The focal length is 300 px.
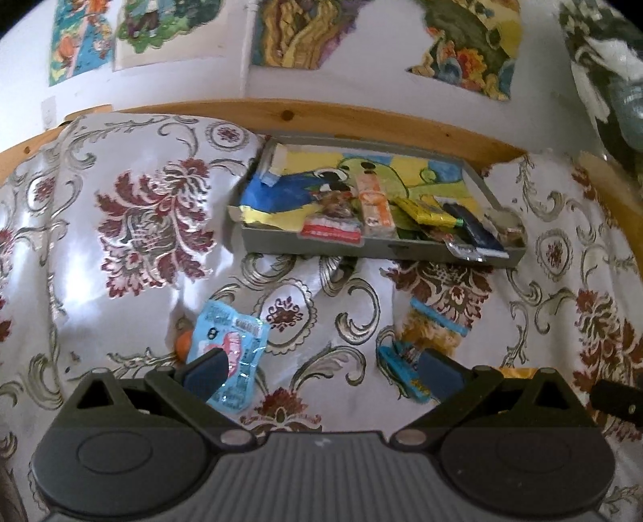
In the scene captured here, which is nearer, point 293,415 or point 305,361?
point 293,415

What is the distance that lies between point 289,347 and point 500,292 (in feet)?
0.832

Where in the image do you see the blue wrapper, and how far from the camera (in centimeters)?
[402,372], 26.3 centimeters

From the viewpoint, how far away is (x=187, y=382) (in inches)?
3.82

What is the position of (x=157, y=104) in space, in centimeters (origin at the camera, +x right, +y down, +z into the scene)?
(-30.9, -32.3, 41.8)

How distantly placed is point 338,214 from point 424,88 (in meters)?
0.373

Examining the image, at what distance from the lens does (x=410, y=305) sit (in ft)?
0.979

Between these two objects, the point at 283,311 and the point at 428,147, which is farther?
the point at 428,147

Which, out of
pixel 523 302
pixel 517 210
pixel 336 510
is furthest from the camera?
pixel 517 210

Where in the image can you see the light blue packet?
(231, 359)

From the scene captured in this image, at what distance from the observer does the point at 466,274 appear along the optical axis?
322mm

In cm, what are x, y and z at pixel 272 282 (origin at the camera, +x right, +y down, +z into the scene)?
(-5.5, 0.4, 31.0)

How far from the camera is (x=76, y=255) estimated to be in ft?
0.697

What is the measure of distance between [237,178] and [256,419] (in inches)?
11.32

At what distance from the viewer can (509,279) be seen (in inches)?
13.05

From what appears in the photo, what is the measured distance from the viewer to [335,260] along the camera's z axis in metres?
0.326

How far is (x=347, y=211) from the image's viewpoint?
0.325 meters

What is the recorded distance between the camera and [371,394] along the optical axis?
0.844 feet

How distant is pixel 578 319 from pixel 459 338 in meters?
0.155
